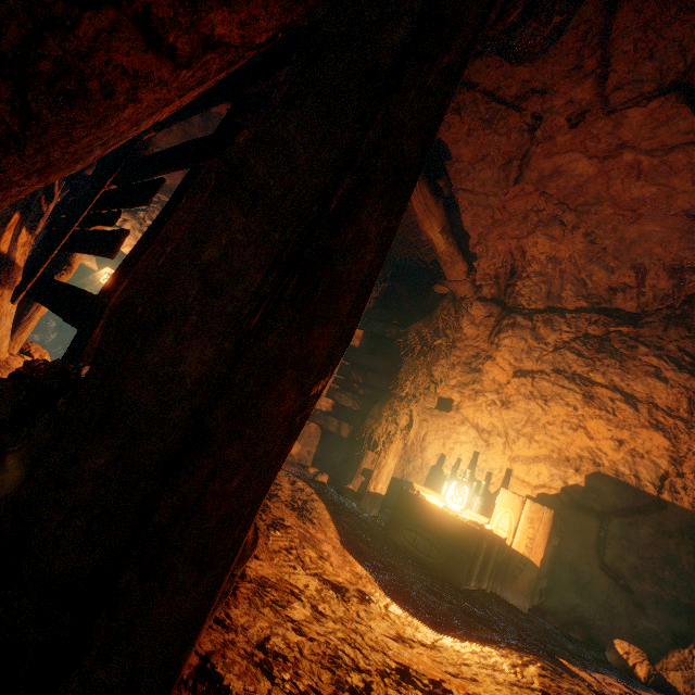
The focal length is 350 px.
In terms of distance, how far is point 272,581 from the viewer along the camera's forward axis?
205 cm

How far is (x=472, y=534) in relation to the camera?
3.50 metres

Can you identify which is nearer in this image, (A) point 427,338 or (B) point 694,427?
(B) point 694,427

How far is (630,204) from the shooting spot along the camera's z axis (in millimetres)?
3941

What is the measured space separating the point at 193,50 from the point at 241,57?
35 centimetres

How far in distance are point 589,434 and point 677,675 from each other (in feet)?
7.55

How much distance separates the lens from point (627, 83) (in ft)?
9.67

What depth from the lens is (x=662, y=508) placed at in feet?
12.7

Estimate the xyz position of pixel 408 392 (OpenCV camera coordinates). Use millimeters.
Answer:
(961, 706, 5441)

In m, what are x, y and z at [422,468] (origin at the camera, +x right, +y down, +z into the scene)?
(1.23, 1.97, 5.66)

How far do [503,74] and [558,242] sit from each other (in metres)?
2.29

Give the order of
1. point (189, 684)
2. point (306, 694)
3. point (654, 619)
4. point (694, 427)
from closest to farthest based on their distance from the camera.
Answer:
point (189, 684), point (306, 694), point (654, 619), point (694, 427)

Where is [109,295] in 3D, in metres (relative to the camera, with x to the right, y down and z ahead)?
(-1.50, -0.32, 2.19)

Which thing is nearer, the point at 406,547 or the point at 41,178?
the point at 41,178

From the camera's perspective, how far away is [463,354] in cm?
580

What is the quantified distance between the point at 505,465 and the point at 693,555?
6.61ft

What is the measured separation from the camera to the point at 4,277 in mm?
3148

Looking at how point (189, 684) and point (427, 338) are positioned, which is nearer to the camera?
point (189, 684)

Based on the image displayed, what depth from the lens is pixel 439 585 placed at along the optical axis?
3455 mm

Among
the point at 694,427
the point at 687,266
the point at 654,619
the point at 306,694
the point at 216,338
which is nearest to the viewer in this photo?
the point at 216,338

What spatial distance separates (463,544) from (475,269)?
3777mm

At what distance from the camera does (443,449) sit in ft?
18.2

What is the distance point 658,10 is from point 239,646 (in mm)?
4573
